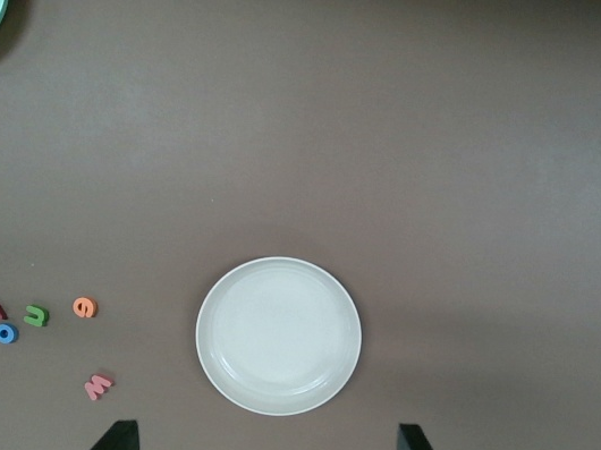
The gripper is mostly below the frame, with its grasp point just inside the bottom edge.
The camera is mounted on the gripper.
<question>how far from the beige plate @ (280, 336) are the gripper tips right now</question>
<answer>38.2 cm</answer>
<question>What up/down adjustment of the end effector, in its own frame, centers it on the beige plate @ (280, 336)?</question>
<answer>down 6.1 cm</answer>
